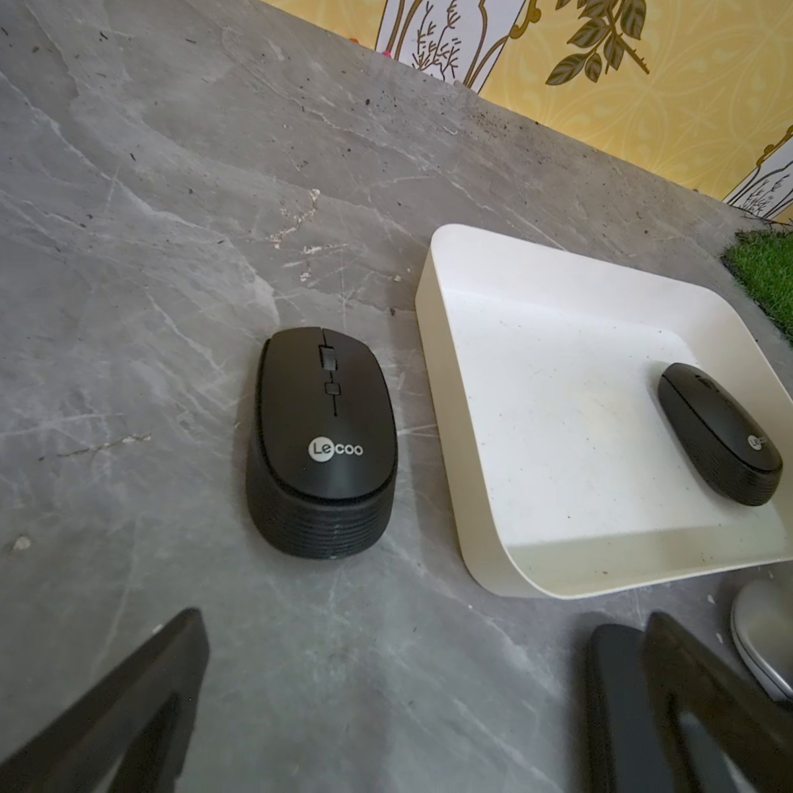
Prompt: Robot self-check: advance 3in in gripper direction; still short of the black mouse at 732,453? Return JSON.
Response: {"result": true}

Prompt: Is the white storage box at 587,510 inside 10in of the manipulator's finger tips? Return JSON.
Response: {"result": true}

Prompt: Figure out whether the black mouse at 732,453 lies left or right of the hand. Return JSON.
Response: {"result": "right"}

